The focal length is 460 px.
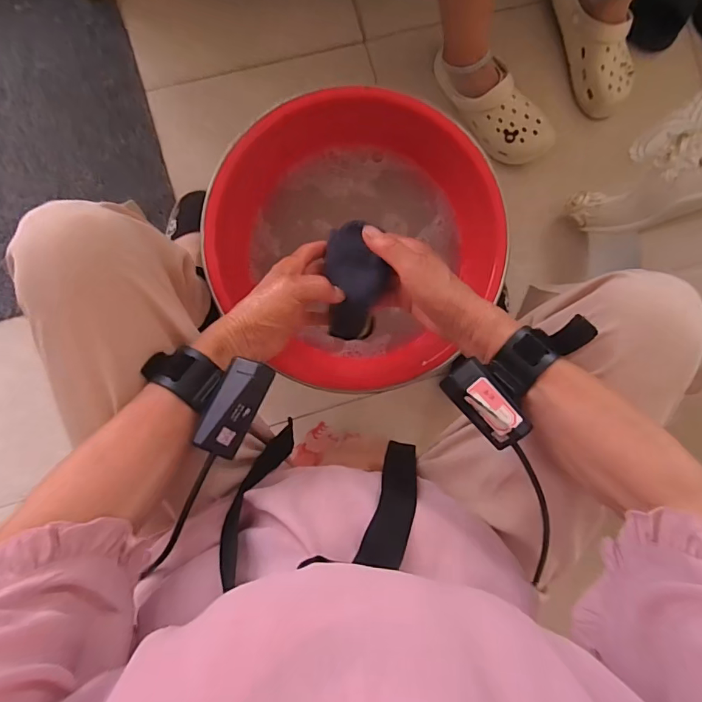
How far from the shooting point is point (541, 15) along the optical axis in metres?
0.804

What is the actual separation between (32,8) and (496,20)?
0.824 meters

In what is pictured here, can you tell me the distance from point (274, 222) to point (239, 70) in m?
0.363

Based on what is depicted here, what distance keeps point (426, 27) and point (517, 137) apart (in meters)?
0.257

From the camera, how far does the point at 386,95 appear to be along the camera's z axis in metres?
0.510

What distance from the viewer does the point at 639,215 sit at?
664 mm

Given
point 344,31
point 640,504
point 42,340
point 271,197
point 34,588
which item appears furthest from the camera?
point 344,31

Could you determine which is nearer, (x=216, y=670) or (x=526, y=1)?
(x=216, y=670)

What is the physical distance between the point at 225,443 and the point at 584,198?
0.707 meters

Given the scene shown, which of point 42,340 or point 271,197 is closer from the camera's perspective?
point 42,340

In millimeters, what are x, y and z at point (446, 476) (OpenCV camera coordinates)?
(92, 118, 437)

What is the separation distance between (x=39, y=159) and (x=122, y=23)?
264 millimetres

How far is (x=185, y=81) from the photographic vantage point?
759mm

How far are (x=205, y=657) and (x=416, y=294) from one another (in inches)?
10.67

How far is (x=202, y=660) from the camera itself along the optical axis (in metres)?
0.221

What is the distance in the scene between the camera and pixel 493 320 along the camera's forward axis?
0.356 meters

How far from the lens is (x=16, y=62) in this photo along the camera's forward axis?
760 mm

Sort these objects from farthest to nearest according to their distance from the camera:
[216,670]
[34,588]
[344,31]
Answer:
[344,31] → [34,588] → [216,670]

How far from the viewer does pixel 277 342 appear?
39.9 cm

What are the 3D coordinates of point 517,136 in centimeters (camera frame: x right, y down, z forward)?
(28.1, -36.0, 72.7)

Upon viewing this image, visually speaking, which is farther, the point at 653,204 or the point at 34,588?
the point at 653,204

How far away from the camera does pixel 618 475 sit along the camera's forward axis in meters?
0.304

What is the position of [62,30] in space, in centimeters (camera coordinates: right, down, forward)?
(-47.2, -53.1, 75.3)
